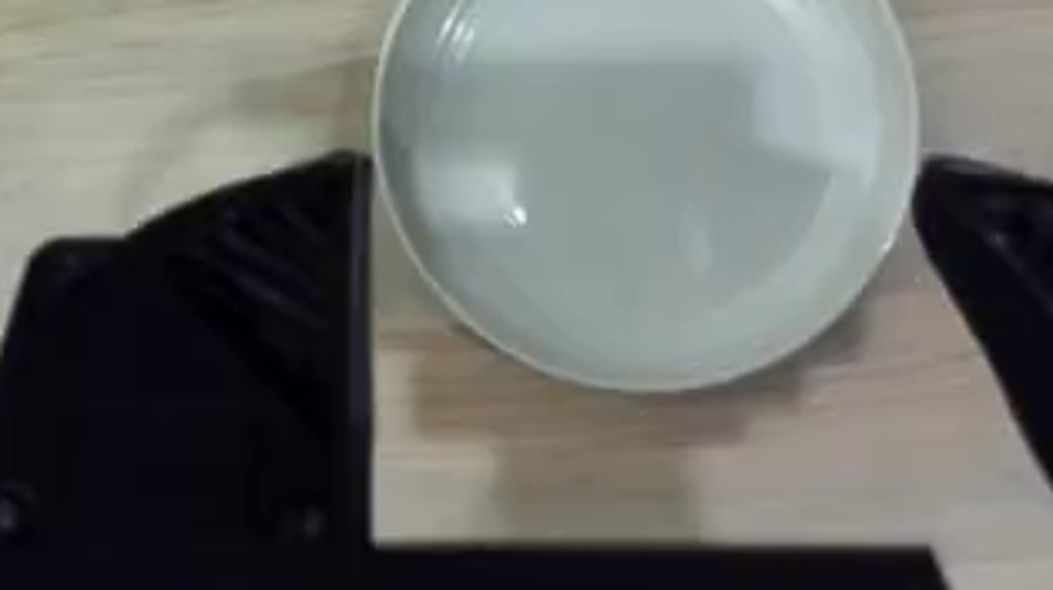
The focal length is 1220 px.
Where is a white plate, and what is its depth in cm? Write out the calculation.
Location: (642, 102)
Edges: (373, 125), (917, 125)
Size in the image = 917 − 373 = 544 px
True size ≈ 18.2 cm
Distance = focal length × true size / size in the image = 1220 × 18.2 / 544 = 40.8 cm
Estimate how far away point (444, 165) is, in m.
0.43
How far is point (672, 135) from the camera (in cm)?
41.8
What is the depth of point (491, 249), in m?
0.42
